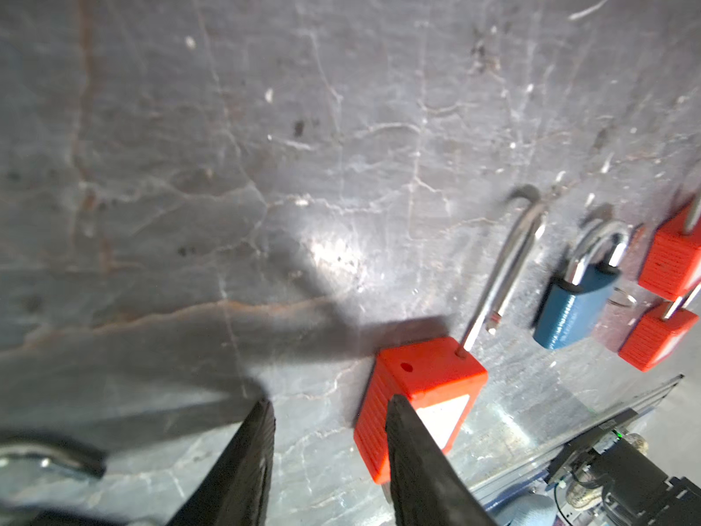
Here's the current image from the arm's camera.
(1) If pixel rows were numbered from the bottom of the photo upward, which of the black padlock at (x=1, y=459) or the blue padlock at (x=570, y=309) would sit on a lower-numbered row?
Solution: the black padlock
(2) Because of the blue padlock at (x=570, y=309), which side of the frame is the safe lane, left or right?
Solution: left
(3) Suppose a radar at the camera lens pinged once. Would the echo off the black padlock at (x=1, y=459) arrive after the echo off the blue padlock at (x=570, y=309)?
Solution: no
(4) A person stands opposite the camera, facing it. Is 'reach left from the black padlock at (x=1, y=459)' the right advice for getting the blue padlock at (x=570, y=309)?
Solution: yes
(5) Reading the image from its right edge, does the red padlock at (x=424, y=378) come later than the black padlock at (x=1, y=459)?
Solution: no
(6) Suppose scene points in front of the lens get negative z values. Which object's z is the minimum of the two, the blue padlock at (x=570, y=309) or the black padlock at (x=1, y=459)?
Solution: the blue padlock
